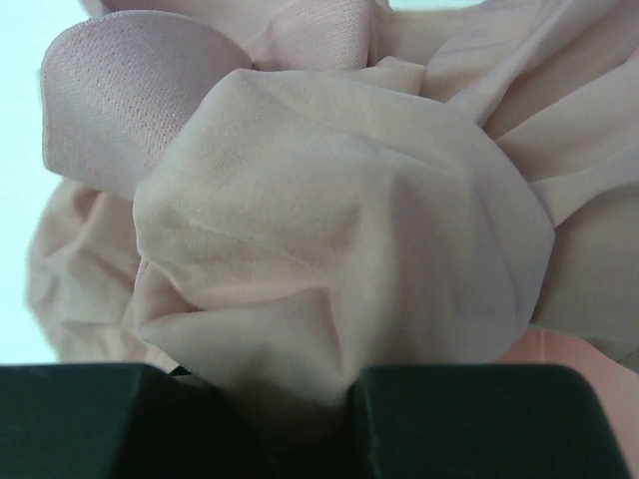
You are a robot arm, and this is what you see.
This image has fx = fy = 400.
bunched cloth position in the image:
column 339, row 210
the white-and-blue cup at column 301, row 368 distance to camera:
no white-and-blue cup in view
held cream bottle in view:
0
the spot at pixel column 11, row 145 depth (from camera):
36.8 cm
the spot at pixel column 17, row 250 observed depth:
34.7 cm
